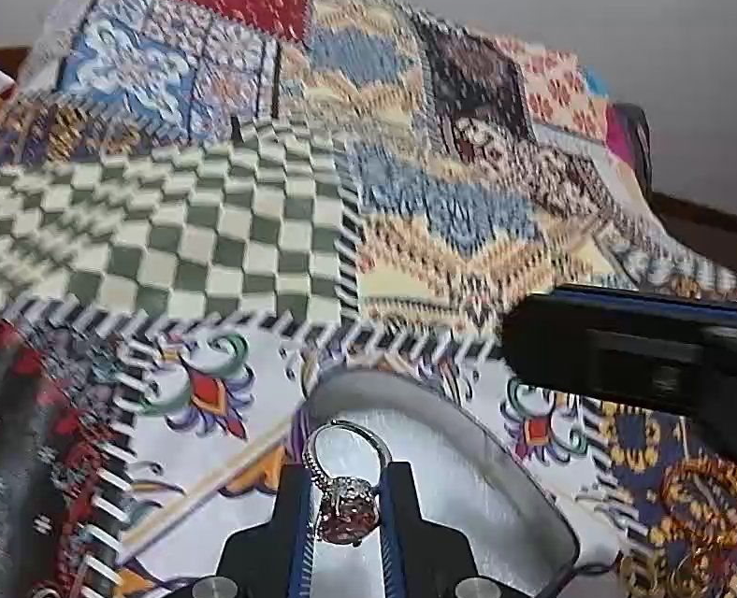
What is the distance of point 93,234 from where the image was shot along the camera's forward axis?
231mm

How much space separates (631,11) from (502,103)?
1.116 m

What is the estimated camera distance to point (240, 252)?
0.249 m

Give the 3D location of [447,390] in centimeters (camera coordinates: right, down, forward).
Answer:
(3.4, 3.8, 24.0)

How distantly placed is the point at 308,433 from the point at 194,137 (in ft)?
1.218

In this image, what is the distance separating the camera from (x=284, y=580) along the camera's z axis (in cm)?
7.9

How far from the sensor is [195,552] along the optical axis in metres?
0.157

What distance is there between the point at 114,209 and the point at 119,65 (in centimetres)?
27.6

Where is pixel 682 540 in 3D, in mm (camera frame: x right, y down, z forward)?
(141, 104, 211)

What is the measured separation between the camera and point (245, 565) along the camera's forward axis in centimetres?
8.3

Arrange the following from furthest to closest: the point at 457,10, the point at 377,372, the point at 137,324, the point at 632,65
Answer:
the point at 632,65, the point at 457,10, the point at 137,324, the point at 377,372

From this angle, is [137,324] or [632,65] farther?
[632,65]

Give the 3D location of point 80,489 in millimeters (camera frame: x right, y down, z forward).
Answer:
(-94, 61, 163)

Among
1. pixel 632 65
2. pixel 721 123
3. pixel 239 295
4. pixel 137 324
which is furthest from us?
pixel 721 123

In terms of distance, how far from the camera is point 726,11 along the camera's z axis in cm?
138.6

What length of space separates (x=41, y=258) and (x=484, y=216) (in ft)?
0.740

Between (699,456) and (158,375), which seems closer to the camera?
(158,375)

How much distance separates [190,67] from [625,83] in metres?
1.492

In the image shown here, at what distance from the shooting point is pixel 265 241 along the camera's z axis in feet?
0.843

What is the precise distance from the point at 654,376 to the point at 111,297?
0.197 m

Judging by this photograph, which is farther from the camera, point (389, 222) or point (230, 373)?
point (389, 222)

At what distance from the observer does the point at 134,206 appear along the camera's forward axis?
0.244 metres

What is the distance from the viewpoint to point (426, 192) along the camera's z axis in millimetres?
317
